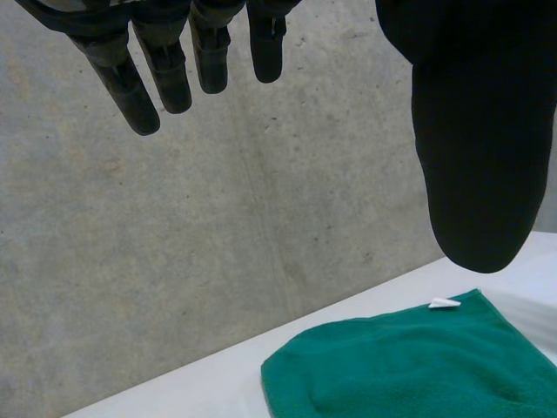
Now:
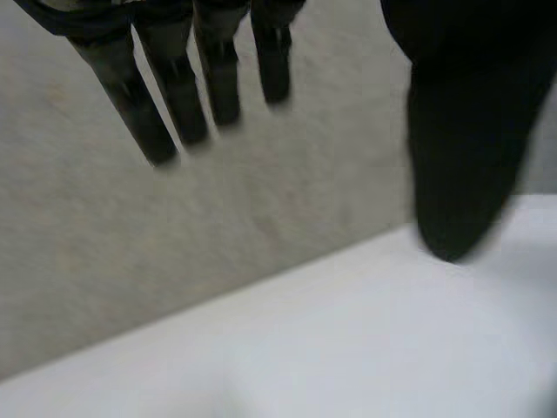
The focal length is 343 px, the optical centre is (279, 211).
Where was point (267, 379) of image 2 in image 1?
out of view
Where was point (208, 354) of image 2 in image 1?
[249, 398]
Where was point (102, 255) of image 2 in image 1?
[152, 304]
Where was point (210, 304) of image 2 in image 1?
[246, 344]
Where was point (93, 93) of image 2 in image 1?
[143, 165]
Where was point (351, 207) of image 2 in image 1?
[373, 248]
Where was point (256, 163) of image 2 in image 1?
[284, 214]
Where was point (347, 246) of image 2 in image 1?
[371, 284]
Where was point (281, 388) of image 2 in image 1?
out of view
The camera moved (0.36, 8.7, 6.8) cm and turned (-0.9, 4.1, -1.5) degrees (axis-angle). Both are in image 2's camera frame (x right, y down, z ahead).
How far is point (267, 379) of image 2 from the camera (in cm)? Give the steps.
Same point in image 1: out of view, so can't triangulate
Depth ≈ 37.7 cm
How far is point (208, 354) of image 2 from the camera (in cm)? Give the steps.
Same point in image 1: (249, 398)
Lens distortion: small
Without the rotation = (249, 398) rotated by (0.9, -4.1, 1.5) degrees = (220, 392)
Shift in y = 392 - 354 = 38 px
Pixels from centre = 392 - 211 = 181 px
Depth = (focal length × move down - pixels from centre × move ahead) / shift = (343 × 8.7 - 181 × 6.8) / 38 = (2984.1 - 1230.8) / 38 = 1753.3 / 38 = 46.1 cm
